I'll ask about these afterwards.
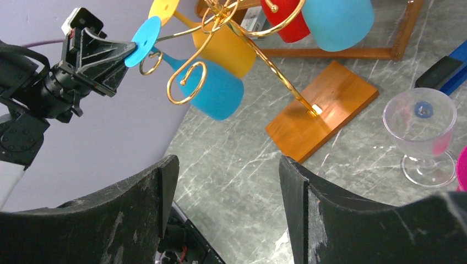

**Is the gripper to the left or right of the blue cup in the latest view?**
Left

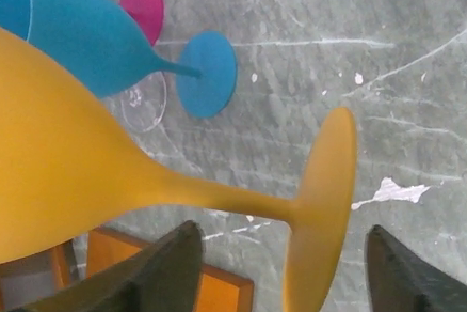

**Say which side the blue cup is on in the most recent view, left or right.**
Left

